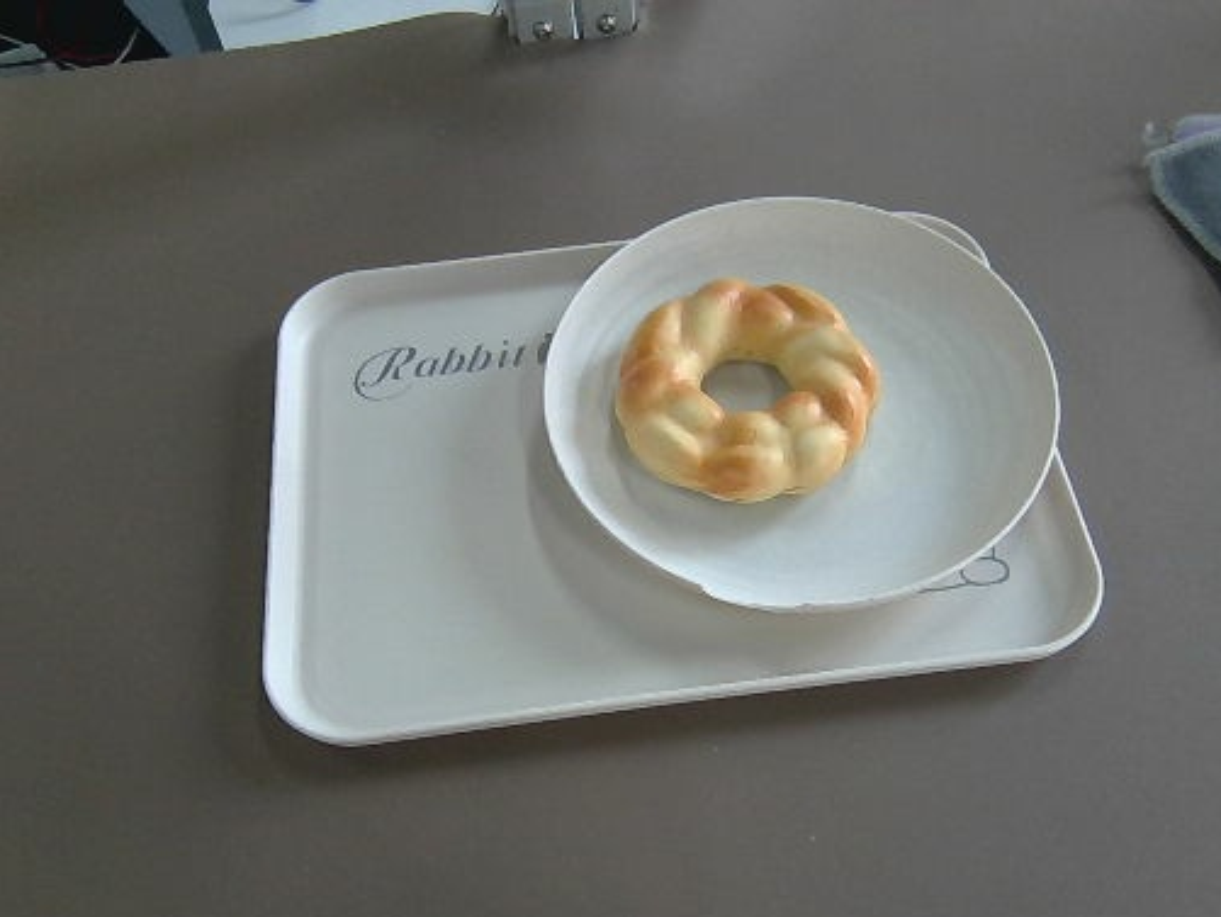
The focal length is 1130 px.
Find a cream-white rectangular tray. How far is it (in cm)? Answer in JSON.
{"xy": [446, 594], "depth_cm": 43.2}
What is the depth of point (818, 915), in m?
0.37
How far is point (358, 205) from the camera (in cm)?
53.5
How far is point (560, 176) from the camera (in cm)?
54.2
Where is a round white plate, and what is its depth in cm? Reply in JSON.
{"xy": [954, 460], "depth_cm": 45.0}
